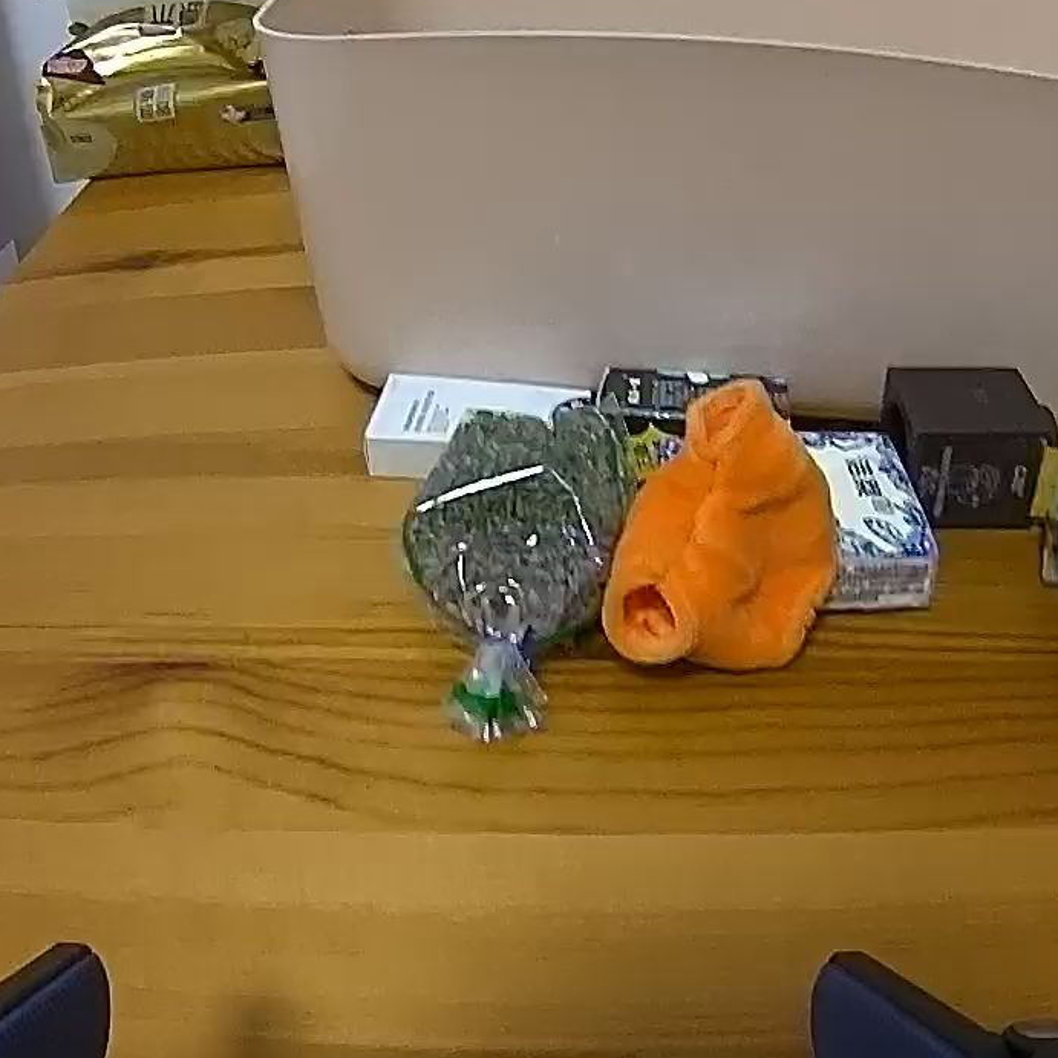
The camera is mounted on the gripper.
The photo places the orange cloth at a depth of 240 millimeters.
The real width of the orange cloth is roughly 49 millimeters.
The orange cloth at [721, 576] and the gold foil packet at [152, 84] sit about 410 millimeters from each other.
